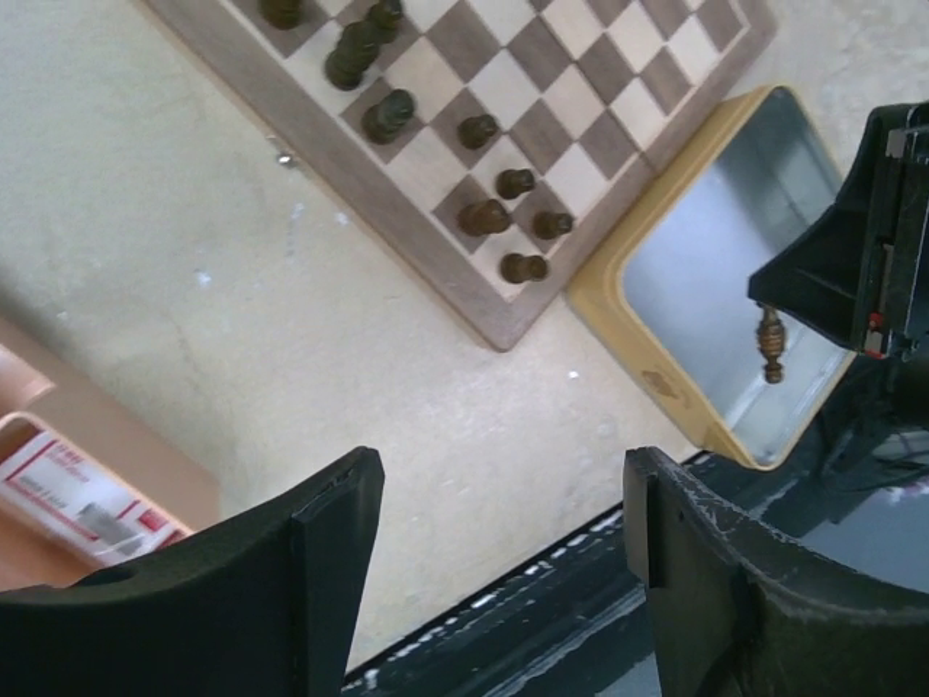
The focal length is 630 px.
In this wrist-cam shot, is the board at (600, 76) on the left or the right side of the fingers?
Right.
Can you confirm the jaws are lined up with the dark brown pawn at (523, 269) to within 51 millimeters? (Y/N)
N
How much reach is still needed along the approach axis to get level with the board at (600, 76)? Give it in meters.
Around 0.269 meters forward.
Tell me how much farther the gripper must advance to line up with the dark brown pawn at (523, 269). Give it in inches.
Approx. 6.4 inches.
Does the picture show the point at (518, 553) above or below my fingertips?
The point at (518, 553) appears below the fingertips in the picture.
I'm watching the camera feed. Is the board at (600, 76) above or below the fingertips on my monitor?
In the photo, the board at (600, 76) is above the fingertips.
